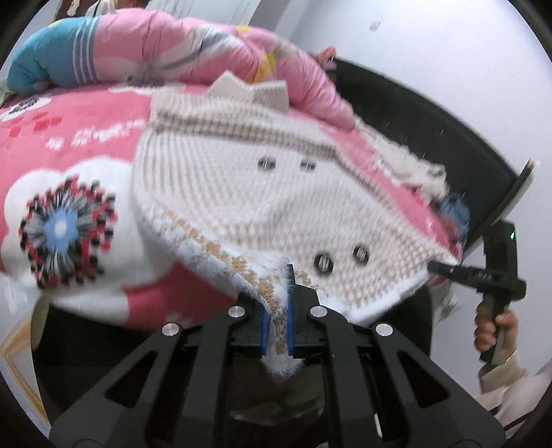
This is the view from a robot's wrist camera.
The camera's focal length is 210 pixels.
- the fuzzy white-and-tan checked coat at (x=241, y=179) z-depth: 11 in
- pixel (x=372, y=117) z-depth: 43 in
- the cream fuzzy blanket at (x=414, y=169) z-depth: 27 in
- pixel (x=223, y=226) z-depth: 8 in
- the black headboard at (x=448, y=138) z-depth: 27 in
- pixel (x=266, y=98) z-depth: 20 in
